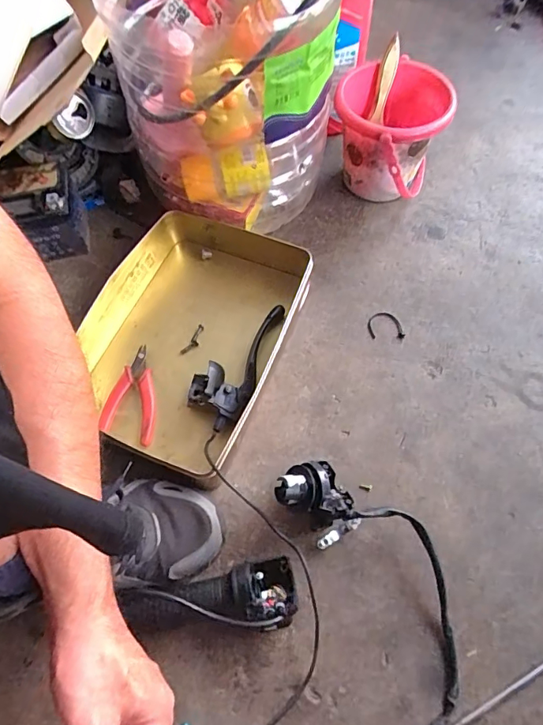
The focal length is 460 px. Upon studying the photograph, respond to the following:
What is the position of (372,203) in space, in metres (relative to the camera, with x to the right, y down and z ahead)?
(0.148, -0.235, 0.684)

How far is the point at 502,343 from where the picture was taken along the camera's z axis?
1.904ft

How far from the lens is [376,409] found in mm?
540

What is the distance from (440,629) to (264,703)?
0.175 metres

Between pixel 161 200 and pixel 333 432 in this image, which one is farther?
pixel 161 200

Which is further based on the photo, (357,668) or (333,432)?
(333,432)

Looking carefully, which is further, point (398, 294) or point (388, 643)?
point (398, 294)

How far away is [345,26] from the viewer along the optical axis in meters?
0.612

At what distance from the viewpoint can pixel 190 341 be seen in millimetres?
584

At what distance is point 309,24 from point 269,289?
29.4cm

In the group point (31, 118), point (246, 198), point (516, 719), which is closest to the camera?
point (516, 719)

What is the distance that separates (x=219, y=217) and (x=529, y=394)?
439 mm

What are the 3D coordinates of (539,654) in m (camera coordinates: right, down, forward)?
(0.246, 0.268, 0.425)

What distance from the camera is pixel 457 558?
465 mm

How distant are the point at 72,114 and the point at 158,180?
0.135 m

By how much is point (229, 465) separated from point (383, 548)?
0.182 meters

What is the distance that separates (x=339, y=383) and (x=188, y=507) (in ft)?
0.736

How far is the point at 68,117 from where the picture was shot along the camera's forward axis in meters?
0.588

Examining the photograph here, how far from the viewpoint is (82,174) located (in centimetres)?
68.4

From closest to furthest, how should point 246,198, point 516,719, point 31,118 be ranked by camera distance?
1. point 516,719
2. point 31,118
3. point 246,198

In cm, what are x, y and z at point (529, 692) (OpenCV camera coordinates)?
(23.0, 29.4, 41.4)

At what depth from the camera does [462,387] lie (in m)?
0.551

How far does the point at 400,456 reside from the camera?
0.513 m
